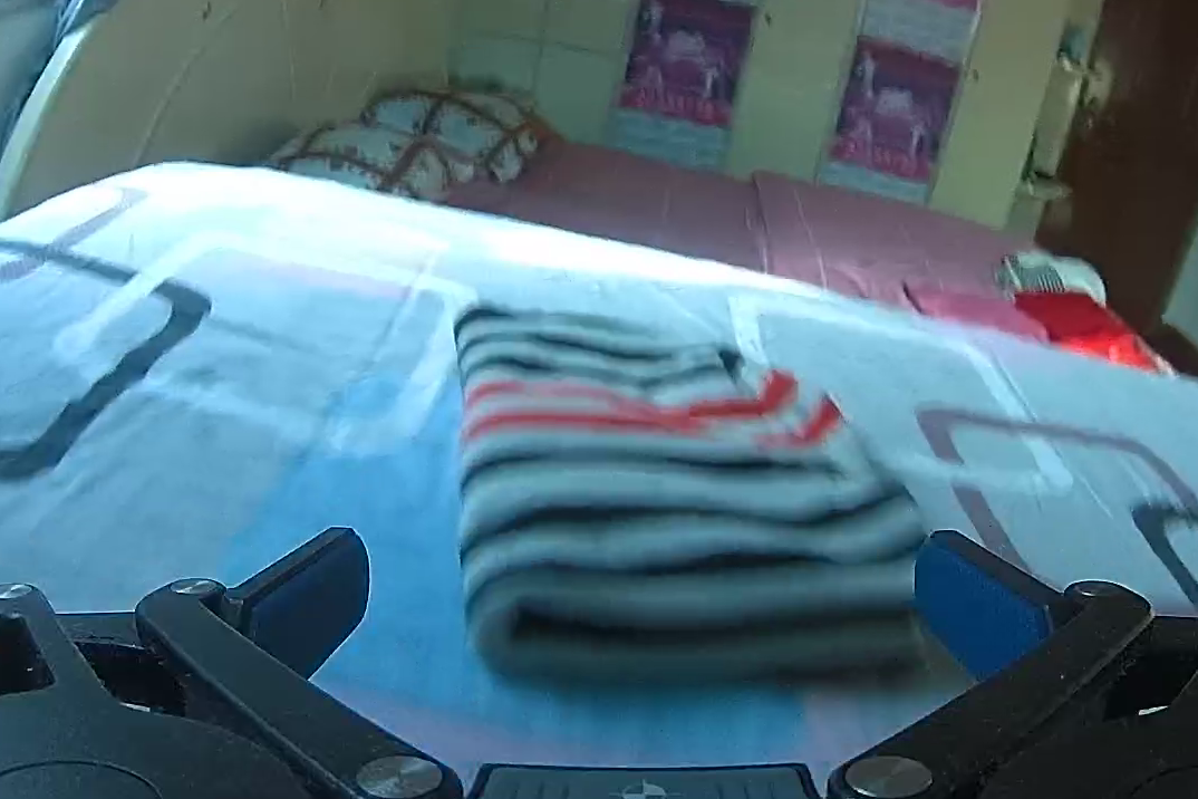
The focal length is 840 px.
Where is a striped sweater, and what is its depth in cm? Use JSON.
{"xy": [666, 513], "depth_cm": 37.5}
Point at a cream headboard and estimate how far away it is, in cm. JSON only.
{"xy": [263, 26], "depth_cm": 137.0}
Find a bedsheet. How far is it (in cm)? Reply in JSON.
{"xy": [183, 367], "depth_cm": 46.7}
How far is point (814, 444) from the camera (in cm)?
46.8
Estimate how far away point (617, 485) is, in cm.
38.4
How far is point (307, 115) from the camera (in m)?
1.662
